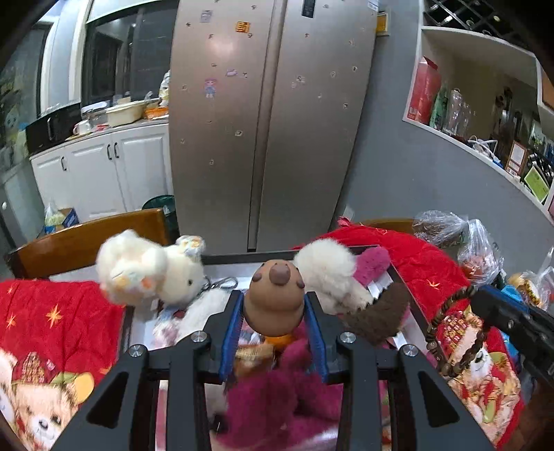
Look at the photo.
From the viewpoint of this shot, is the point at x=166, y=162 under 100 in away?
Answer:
Yep
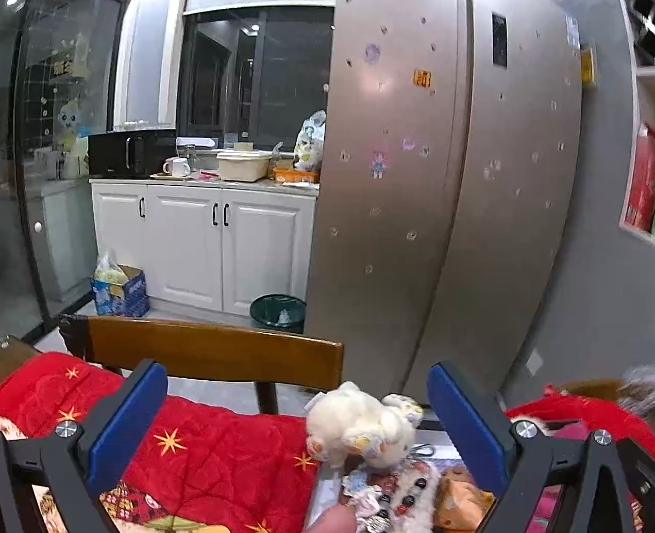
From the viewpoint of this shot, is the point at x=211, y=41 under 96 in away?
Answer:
Yep
